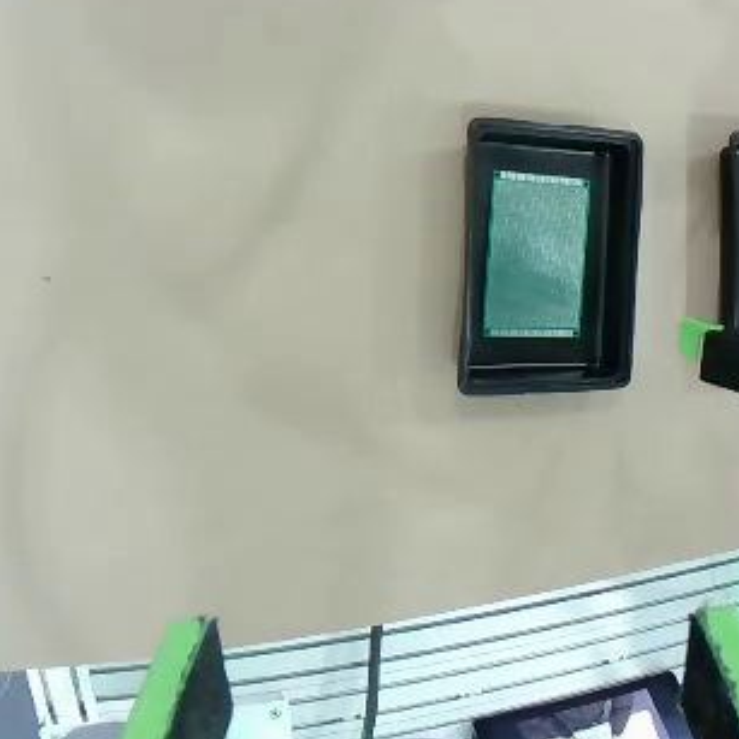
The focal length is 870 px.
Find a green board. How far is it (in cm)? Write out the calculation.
Location: (538, 227)
Endpoints: (531, 336), (542, 175)
Size in the image = √((542 − 531)² + (336 − 175)²) = 161 px
True size ≈ 11.9 cm
Distance from the camera = focal length × true size / size in the image = 870 × 11.9 / 161 = 64.3 cm
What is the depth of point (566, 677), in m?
0.883
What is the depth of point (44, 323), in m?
0.515
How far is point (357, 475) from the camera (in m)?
0.610
